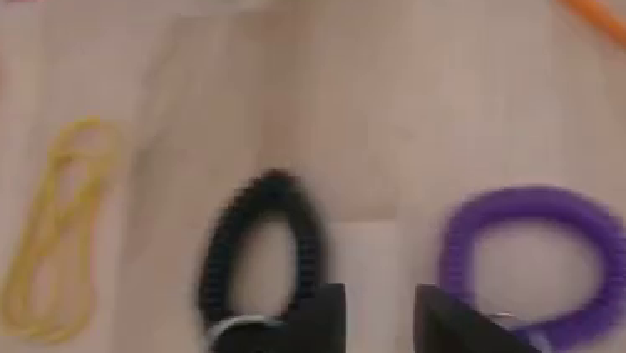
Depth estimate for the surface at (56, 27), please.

about 0.222m

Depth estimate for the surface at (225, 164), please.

about 0.181m

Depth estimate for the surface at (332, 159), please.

about 0.171m

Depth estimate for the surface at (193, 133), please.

about 0.188m

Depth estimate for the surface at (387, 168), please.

about 0.165m

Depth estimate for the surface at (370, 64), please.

about 0.178m

